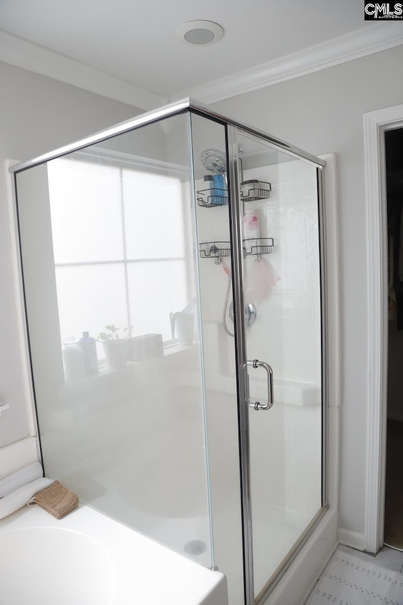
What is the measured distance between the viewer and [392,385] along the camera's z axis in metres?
3.68

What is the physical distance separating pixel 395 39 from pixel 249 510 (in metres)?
1.97

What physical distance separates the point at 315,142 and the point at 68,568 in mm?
2120

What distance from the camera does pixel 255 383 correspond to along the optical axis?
1.60m

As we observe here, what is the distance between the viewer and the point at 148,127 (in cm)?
129

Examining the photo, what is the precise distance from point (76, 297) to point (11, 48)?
1.09 metres

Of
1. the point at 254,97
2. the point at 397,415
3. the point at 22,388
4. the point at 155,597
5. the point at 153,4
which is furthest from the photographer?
the point at 397,415

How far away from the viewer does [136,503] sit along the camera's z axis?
1586 mm

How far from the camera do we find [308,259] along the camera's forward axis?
6.44ft

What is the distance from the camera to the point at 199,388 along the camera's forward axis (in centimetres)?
127

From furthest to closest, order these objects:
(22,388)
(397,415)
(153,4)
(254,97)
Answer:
(397,415) > (254,97) > (22,388) > (153,4)

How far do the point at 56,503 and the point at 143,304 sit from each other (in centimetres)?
96

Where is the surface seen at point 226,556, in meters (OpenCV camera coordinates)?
(0.08, 0.83, 1.40)

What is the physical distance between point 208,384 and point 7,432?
1089 millimetres

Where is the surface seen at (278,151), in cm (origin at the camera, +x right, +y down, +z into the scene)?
(30, -60, 170)

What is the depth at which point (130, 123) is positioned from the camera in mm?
1321

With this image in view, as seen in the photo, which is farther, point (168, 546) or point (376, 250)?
point (376, 250)

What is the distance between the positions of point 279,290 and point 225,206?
0.60 meters

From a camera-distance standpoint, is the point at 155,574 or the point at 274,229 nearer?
the point at 155,574

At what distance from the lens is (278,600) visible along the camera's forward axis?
1.65m

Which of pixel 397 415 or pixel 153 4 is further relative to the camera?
pixel 397 415

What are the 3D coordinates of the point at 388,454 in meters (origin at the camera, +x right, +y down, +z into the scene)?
(1.38, 1.12, 3.17)

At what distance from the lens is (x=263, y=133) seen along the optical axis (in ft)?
4.97
